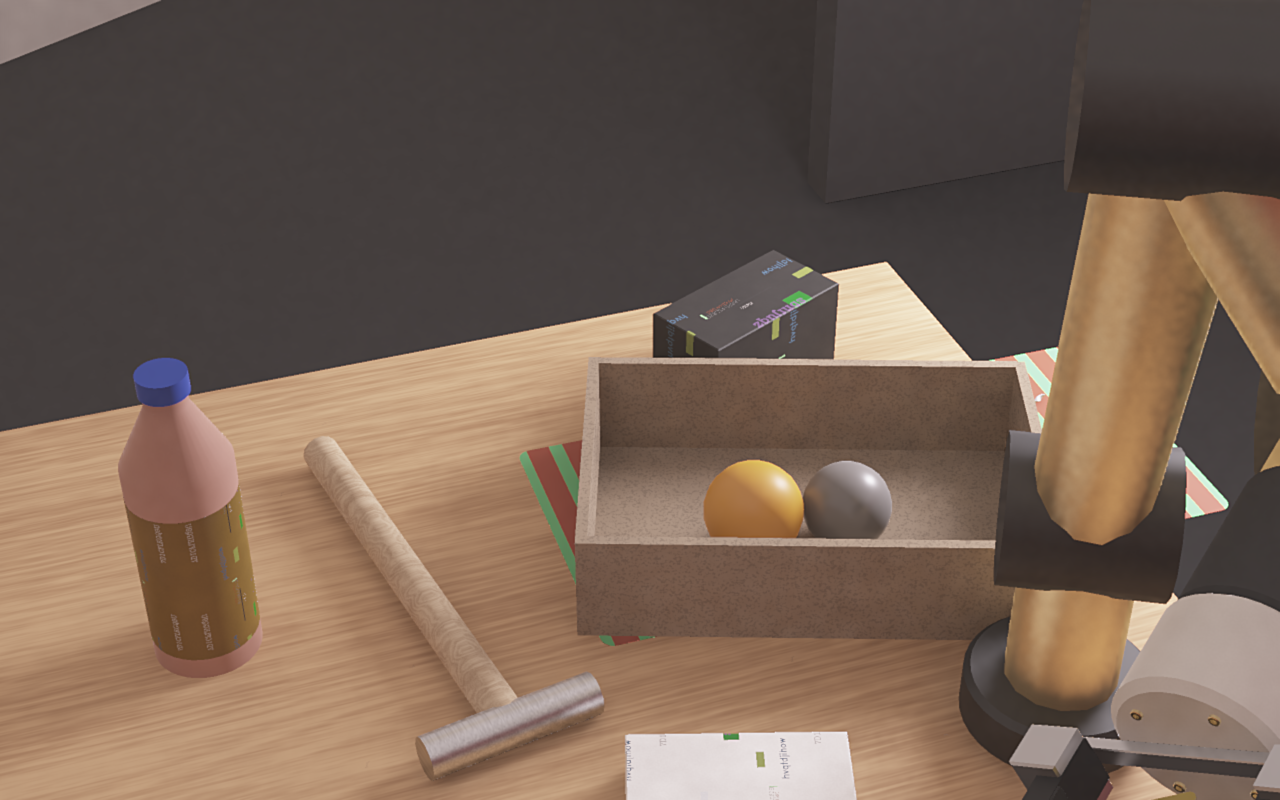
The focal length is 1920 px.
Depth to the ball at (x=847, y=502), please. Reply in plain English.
123.0 cm, roughly.
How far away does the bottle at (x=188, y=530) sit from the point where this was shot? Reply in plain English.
The bottle at (x=188, y=530) sits about 110.9 cm away.
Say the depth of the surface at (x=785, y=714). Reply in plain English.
Roughly 114.9 cm.
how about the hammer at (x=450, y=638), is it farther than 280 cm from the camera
nope
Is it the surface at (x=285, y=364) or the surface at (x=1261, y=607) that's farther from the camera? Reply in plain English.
The surface at (x=285, y=364) is further away.
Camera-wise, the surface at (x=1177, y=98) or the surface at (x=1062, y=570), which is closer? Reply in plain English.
The surface at (x=1177, y=98), it seems.
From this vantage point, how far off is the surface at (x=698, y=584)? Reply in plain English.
That's 117.9 cm.
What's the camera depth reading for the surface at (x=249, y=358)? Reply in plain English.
The surface at (x=249, y=358) sits about 294.5 cm away.
